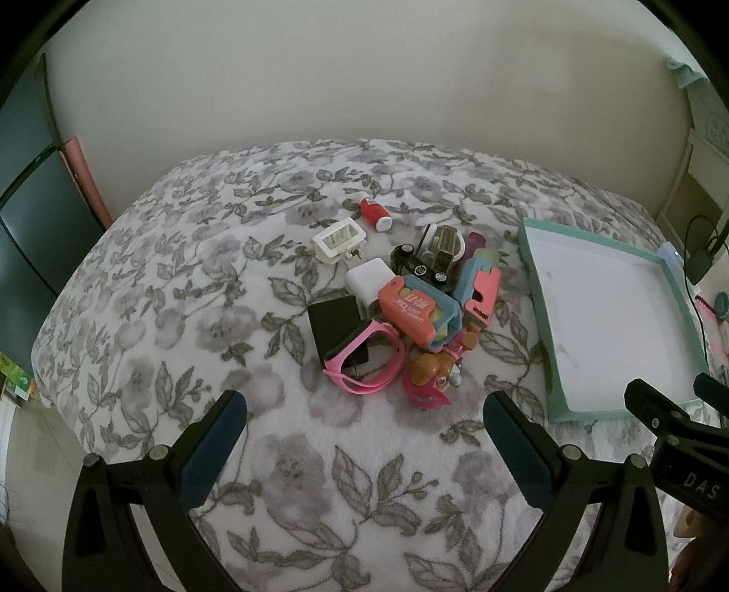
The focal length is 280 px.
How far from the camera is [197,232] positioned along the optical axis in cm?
37.3

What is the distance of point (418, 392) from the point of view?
18.3cm

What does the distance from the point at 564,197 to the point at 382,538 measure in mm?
538

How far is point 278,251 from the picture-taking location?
0.316m

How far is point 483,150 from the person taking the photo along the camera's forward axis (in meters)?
0.486

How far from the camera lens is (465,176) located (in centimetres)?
39.5

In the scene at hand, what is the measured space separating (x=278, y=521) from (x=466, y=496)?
13.8 cm

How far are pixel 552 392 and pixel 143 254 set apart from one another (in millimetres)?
583

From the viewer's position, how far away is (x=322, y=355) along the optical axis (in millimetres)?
212

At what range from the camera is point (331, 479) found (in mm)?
177

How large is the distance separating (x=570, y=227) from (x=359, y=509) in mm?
378

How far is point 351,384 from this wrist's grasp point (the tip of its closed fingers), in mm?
74

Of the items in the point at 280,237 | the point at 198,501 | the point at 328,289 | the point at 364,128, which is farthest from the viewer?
the point at 364,128

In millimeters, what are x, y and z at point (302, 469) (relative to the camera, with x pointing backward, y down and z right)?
(-182, 117, -45)

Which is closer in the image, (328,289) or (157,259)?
(328,289)

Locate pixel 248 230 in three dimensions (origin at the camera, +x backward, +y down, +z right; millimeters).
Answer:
(-350, -113, -157)

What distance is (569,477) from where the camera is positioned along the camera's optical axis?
50mm

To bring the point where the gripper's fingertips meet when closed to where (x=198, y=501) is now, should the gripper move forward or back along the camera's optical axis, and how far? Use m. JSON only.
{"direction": "back", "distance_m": 0.070}

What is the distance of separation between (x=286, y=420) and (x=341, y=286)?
0.462ft

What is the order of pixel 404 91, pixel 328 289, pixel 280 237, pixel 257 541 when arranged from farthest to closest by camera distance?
1. pixel 404 91
2. pixel 280 237
3. pixel 328 289
4. pixel 257 541

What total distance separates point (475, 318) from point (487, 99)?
1.606 ft

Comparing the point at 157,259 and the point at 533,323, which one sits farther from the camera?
the point at 157,259

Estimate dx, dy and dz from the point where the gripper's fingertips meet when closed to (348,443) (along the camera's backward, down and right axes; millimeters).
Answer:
(-62, 63, -11)

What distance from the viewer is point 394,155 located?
0.456m

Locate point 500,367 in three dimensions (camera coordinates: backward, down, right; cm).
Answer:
(-21.7, 4.7, 11.8)

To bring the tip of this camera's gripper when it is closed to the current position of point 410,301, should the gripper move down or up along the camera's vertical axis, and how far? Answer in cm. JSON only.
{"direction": "up", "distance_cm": 4.3}

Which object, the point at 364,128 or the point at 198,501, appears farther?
the point at 364,128
